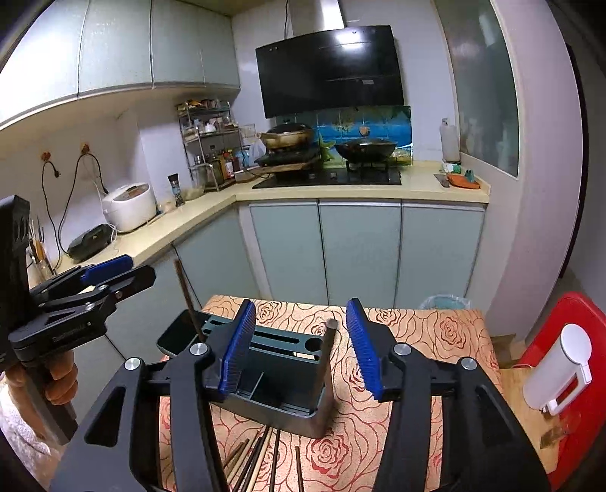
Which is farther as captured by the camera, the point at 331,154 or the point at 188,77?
the point at 331,154

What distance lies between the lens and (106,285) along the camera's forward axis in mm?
121

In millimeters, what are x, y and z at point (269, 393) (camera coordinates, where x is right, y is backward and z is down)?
(-42, -263, 192)

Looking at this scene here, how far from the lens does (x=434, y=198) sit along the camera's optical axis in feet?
2.650

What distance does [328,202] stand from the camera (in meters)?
0.991

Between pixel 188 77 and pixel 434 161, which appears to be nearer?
pixel 188 77

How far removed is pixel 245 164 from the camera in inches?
57.42

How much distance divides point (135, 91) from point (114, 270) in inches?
41.71

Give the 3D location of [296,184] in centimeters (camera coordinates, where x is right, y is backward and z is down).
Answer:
(-2.3, -109.0, -30.5)

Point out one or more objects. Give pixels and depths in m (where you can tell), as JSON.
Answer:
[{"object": "white dispenser", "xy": [557, 371]}, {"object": "holder", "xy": [261, 382], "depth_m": 0.244}, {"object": "bin", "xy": [443, 303], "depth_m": 0.952}, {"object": "rice cooker", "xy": [129, 206], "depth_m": 0.845}]

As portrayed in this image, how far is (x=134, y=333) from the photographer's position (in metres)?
0.626

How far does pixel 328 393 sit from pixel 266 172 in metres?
1.087

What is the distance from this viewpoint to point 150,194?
96.7cm

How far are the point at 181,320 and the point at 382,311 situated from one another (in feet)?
1.236

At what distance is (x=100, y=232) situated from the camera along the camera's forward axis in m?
0.755

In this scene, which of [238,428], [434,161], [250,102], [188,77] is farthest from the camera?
[250,102]

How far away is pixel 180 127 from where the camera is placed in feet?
3.751

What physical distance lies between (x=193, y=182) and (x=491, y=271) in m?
1.637
